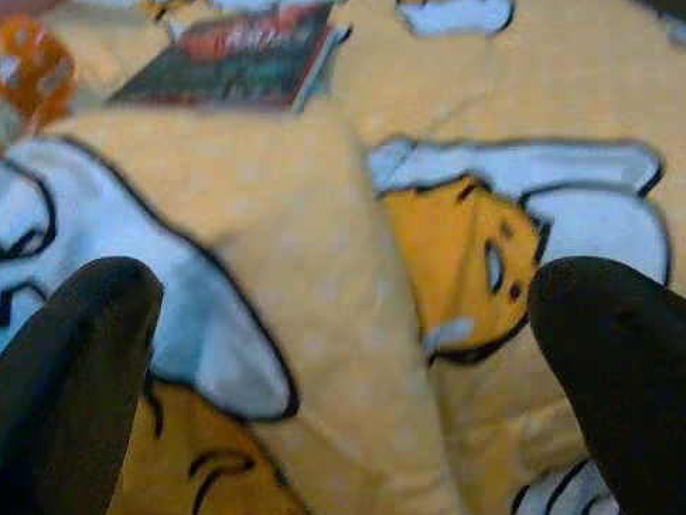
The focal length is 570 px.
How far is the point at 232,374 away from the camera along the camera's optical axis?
0.279 m

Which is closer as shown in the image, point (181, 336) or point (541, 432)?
point (181, 336)

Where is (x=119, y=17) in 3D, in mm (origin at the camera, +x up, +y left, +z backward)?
(227, 211, -518)

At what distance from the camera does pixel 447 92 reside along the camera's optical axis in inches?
17.83

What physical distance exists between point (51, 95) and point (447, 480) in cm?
33.9

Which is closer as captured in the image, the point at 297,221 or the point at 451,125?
the point at 297,221

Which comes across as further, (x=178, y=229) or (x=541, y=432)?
(x=541, y=432)

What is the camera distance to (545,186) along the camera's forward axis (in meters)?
0.383

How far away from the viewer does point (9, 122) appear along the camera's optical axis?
1.113 feet

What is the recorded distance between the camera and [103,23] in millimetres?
498

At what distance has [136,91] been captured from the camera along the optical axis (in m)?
0.408

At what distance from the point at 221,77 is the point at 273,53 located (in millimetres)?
53

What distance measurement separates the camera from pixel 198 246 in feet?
0.903

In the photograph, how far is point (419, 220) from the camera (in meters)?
0.355

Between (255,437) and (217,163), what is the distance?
147 millimetres

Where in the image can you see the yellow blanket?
[446,152]

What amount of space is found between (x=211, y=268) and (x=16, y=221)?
122mm

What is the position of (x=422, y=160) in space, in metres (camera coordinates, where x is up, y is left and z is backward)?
(0.065, -0.053, -0.387)
